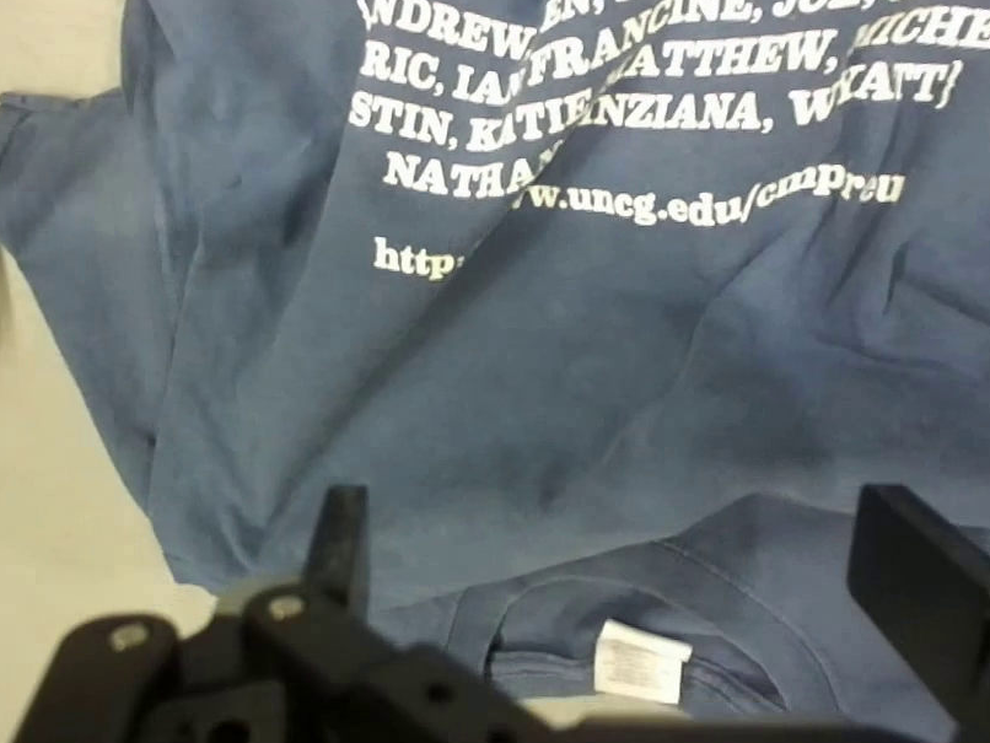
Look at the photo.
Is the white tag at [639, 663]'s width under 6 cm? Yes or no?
Yes
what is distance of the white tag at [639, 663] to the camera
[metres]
0.369 m
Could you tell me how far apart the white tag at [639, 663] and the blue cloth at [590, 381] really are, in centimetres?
12.6 cm
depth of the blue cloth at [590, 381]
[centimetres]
32.6 cm
